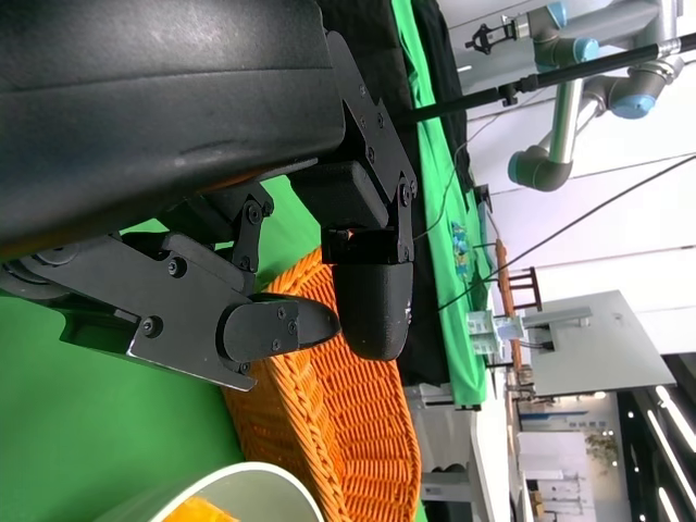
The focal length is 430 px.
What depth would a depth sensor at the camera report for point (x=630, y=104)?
1.31 meters
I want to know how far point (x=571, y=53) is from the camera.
1.13 meters
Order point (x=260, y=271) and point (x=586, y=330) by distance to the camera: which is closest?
point (x=260, y=271)
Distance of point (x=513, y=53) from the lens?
1.35 meters
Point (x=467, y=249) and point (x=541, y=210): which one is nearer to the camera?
point (x=467, y=249)
